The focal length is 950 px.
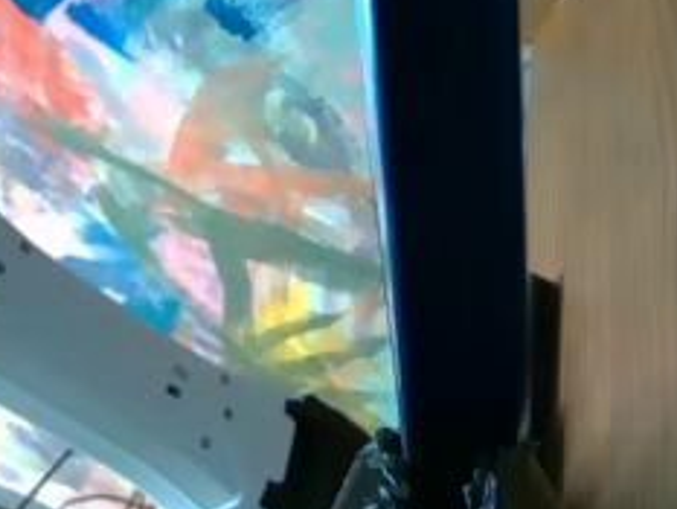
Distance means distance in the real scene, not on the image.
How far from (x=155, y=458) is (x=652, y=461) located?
0.769 ft

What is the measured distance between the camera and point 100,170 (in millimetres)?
1201

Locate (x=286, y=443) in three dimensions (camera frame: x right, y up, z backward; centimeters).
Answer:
(-2.3, -8.8, -46.0)

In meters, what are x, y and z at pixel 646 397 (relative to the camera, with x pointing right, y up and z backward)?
(0.160, -0.073, -0.484)

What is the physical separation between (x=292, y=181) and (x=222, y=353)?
0.39 m

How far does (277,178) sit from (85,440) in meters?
0.76

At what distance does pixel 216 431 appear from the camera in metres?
0.44

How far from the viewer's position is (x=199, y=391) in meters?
0.45

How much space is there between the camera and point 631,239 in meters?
0.56

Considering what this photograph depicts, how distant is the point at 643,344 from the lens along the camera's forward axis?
0.51m

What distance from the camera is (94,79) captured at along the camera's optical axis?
3.578 feet

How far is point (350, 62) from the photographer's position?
1.02 meters

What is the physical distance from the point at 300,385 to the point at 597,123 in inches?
34.64

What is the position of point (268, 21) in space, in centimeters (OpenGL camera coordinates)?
(-7.2, 24.8, -99.6)

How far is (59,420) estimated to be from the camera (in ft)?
1.36

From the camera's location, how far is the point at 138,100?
3.623ft

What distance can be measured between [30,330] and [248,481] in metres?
0.12

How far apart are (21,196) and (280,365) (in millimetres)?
446
